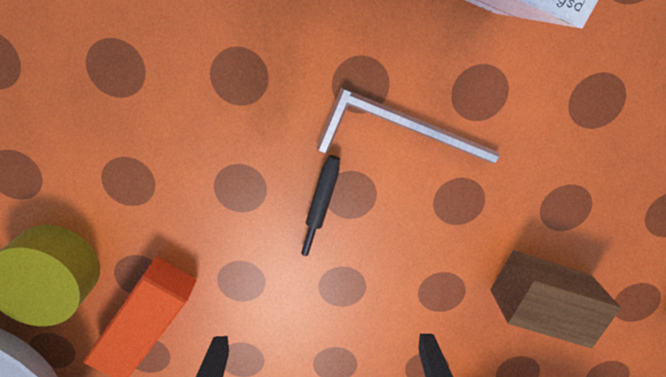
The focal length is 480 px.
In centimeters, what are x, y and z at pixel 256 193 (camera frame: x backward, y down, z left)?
(-23.3, 0.3, 3.7)

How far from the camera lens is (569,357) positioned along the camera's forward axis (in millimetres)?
275

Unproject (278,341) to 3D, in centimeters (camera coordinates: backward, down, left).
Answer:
(-26.9, 8.7, 3.1)

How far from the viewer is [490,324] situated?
265mm

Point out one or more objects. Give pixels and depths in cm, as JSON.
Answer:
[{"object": "hex key", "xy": [400, 120], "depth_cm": 21.3}, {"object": "block", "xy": [141, 319], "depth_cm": 23.7}, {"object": "bowl", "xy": [0, 373], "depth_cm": 27.1}, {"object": "plug", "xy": [321, 199], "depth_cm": 22.5}, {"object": "cylinder", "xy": [42, 275], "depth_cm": 22.4}]

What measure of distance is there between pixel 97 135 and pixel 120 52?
0.134 ft

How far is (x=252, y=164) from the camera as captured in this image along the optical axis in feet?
0.744

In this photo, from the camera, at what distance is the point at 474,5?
20.0 centimetres

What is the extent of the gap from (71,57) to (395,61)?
141mm

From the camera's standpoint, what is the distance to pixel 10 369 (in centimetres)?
27.0

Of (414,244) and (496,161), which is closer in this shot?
(496,161)

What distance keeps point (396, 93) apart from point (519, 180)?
7.5cm

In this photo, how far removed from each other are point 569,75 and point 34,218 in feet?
0.865

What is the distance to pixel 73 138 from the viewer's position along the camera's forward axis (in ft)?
0.726

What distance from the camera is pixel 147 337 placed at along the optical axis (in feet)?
0.791

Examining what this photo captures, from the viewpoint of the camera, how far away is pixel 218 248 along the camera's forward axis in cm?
24.5

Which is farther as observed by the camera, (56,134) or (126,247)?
(126,247)
